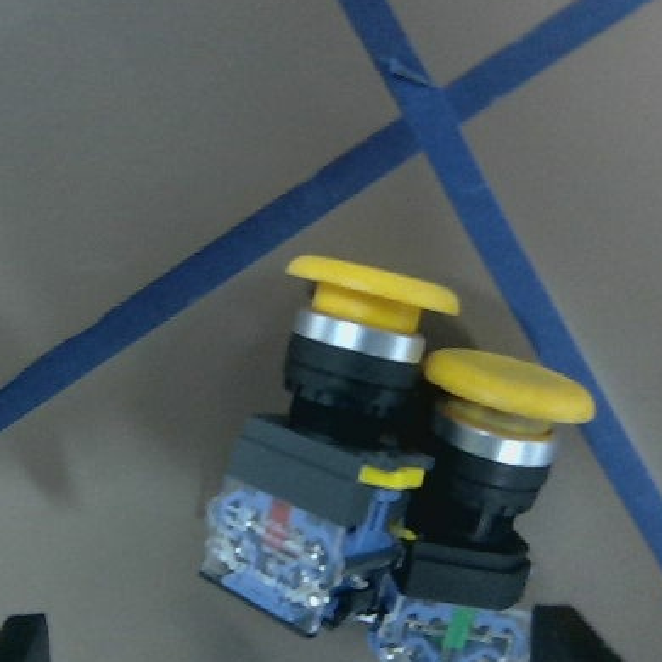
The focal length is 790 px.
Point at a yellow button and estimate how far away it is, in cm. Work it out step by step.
Position in the image: (494, 381)
Endpoints: (425, 364), (593, 406)
Size in pixels = √((593 - 425)² + (406 - 364)²) = 173 px
Physical size ≈ 3.7 cm
Depth = focal length × physical size / size in pixels = 790 × 3.7 / 173 = 16.9 cm
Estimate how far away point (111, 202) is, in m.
0.195
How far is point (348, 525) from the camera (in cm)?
16.5
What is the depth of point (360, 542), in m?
0.172
